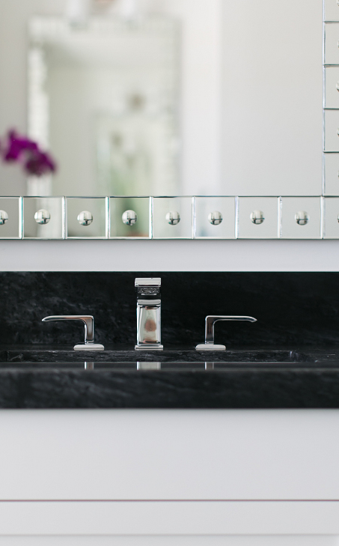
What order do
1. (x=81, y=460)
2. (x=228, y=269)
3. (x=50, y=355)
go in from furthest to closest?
(x=228, y=269), (x=50, y=355), (x=81, y=460)

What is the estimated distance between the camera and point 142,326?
4.04 feet

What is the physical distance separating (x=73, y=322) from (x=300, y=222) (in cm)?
57

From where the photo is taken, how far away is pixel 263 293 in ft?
4.44

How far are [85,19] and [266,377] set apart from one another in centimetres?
95

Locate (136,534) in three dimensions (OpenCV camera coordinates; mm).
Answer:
(-48, 380, 842)

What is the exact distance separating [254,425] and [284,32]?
940 millimetres

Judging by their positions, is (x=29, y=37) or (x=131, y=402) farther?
(x=29, y=37)

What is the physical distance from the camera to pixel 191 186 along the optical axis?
137cm

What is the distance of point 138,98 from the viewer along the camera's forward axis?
1372 mm

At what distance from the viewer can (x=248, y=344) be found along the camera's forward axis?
4.38 ft

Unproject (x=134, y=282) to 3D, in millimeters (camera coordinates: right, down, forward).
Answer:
(-79, 22, 1325)

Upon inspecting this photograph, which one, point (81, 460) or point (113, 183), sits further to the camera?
point (113, 183)

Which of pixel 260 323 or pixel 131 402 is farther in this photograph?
pixel 260 323

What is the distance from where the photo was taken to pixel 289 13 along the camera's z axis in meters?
1.39

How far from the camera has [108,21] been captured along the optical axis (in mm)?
1381

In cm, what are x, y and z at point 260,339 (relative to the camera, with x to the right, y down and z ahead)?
(21, 15, 134)

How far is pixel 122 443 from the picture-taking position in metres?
0.85

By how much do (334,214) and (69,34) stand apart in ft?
2.39

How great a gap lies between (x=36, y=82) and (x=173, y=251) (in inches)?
19.2

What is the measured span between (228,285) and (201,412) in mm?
534

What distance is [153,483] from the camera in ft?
2.77

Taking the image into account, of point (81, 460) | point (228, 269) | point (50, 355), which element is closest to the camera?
point (81, 460)
